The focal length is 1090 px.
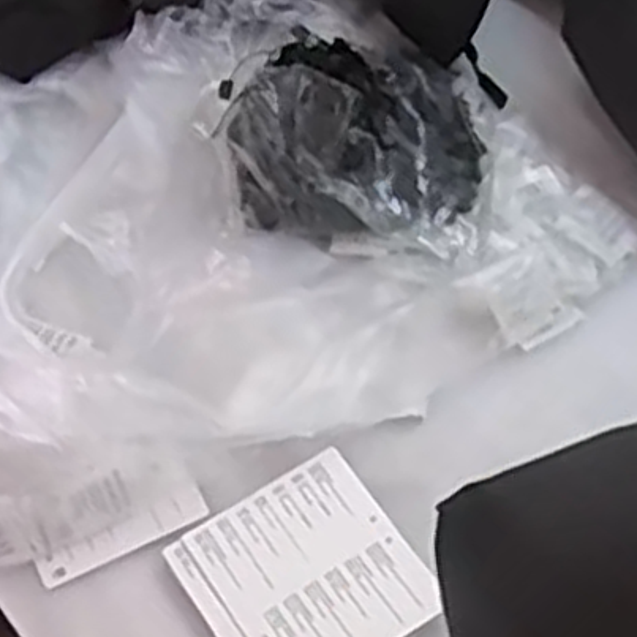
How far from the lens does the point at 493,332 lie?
58.1 cm

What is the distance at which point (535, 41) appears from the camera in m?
0.697

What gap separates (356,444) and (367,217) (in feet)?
0.414

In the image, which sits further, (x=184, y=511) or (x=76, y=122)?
(x=76, y=122)

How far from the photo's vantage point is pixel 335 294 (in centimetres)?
56.4

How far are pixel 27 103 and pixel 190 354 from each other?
0.814 feet

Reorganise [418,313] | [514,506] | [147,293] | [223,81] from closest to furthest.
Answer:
[514,506], [147,293], [418,313], [223,81]

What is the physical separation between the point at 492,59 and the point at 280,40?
0.412 feet

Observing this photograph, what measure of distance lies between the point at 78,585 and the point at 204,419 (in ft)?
0.356

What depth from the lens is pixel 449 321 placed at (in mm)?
576

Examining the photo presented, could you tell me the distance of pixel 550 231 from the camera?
0.611 m

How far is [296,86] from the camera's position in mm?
583

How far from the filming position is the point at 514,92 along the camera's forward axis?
668 mm

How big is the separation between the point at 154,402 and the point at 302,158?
167 mm

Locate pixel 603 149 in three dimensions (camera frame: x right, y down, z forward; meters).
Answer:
(0.158, -0.093, 0.658)

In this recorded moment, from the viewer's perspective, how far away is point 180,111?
0.623 metres

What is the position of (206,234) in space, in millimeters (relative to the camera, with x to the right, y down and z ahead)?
(-56, -41, 552)

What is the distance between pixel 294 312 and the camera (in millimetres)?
546

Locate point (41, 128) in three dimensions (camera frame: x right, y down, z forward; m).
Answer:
(-0.167, -0.113, 0.664)

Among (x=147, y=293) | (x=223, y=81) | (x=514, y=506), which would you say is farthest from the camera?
(x=223, y=81)

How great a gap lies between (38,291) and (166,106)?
4.89 inches

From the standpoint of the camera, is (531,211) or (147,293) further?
(531,211)

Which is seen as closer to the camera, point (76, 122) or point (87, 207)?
point (87, 207)
